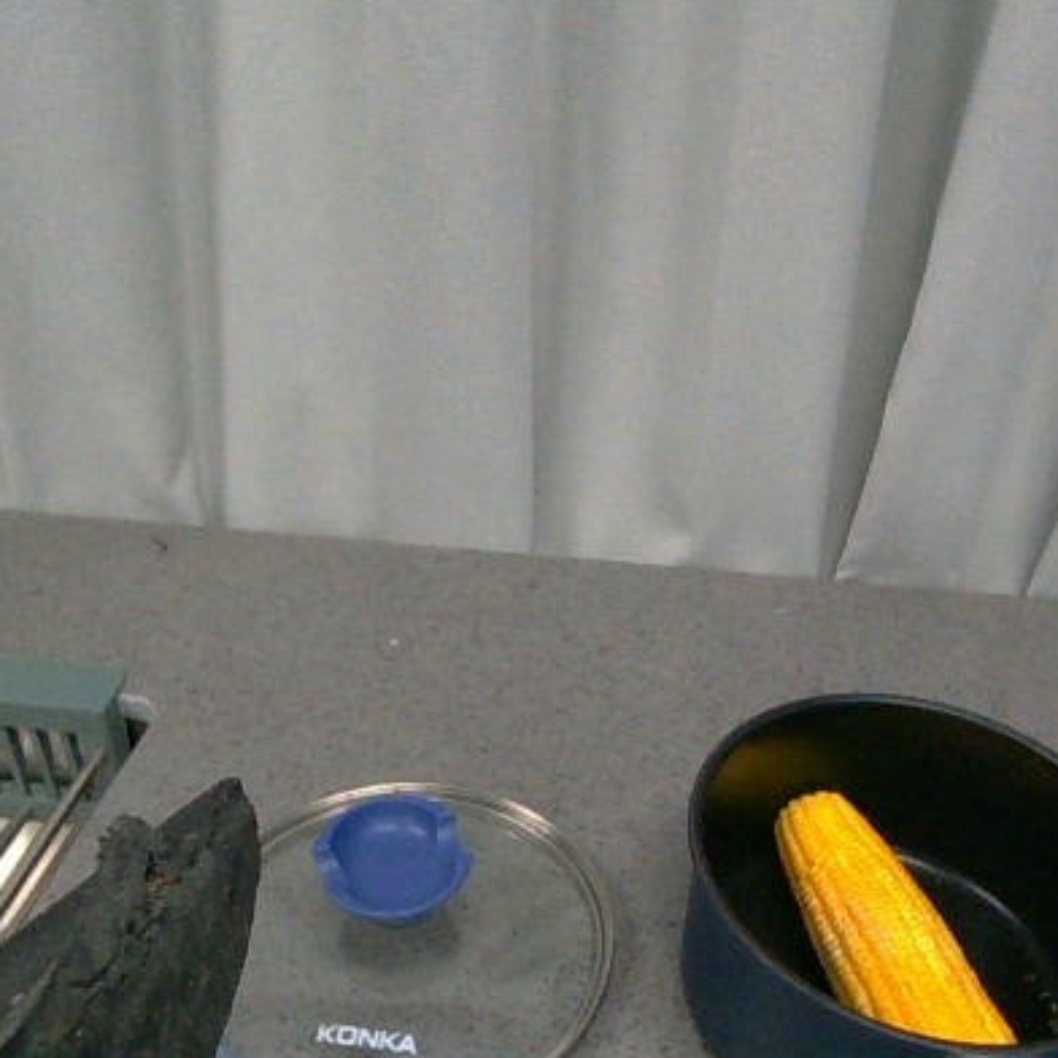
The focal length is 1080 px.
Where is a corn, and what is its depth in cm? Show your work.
Pixel: (897, 964)
Edges: (826, 970), (928, 905)
Apparent span = sqrt((928 - 826)**2 + (970 - 905)**2) = 121 px
Physical span ~ 4.5 cm
Distance from the camera = focal length * physical span / apparent span = 1080 * 4.5 / 121 = 40.2 cm
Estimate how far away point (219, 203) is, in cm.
59.9
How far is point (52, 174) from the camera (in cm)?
59.1
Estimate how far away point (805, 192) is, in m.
0.567
